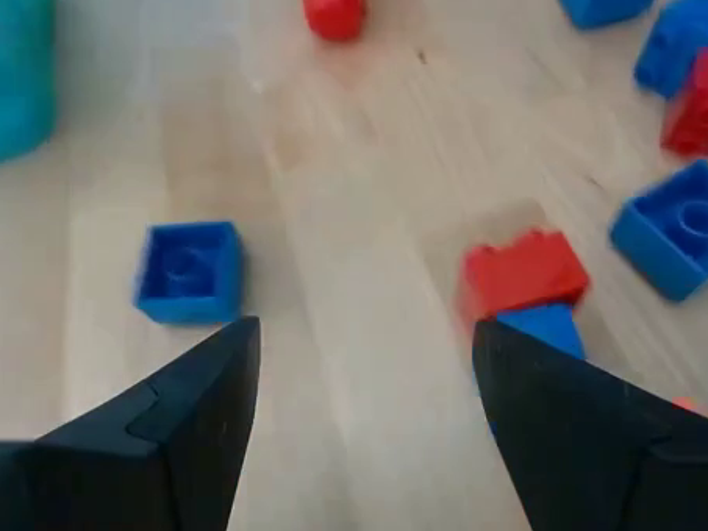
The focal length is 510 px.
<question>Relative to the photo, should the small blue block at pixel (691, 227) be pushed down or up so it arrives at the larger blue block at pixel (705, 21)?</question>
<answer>up</answer>
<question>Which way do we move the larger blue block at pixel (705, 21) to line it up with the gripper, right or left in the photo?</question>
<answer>left</answer>
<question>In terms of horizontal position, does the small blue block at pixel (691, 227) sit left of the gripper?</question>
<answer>No</answer>
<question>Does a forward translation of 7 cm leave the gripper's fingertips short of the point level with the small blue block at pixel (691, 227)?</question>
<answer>No</answer>
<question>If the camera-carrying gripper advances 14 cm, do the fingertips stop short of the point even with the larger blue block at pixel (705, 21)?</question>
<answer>No</answer>
